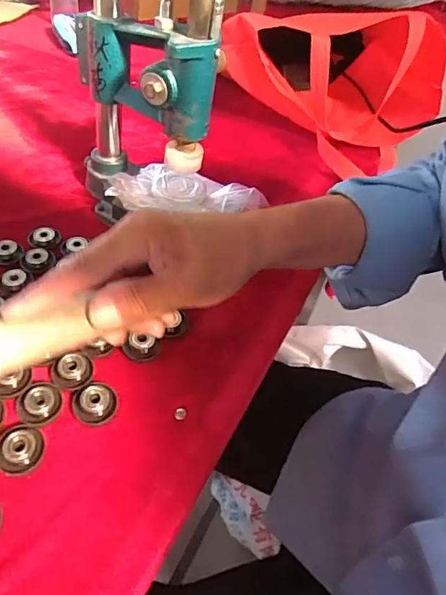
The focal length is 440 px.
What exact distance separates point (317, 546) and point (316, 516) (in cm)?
2.6

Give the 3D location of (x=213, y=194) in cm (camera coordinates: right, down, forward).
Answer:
(-1.2, -11.4, 46.8)

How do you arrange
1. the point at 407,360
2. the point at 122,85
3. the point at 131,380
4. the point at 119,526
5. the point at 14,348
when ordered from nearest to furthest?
the point at 14,348, the point at 119,526, the point at 131,380, the point at 122,85, the point at 407,360

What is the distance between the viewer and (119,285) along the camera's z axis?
0.856 feet

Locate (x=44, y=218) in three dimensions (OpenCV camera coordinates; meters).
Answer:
(-0.201, -0.089, 0.468)

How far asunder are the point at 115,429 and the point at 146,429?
2.3 centimetres

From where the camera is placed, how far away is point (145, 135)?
0.632m

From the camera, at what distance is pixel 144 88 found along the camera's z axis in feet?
1.208

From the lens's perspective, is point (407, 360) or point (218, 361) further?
point (407, 360)

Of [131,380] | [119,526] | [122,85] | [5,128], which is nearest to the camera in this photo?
[119,526]

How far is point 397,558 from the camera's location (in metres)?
0.402

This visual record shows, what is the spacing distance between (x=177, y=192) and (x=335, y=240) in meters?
0.199

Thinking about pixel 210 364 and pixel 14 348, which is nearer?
pixel 14 348

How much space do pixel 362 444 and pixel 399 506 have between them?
134mm

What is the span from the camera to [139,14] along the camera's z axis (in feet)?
3.520

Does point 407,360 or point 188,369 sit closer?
point 188,369

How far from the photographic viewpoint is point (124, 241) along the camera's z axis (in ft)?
0.807

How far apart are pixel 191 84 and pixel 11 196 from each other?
0.891ft

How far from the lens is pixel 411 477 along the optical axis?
392 millimetres

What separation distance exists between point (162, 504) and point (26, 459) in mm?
94

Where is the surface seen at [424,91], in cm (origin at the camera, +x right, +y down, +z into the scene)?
(30.4, -31.7, 67.2)

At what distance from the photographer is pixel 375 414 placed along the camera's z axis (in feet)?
1.842

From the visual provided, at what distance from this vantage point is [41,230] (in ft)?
1.450
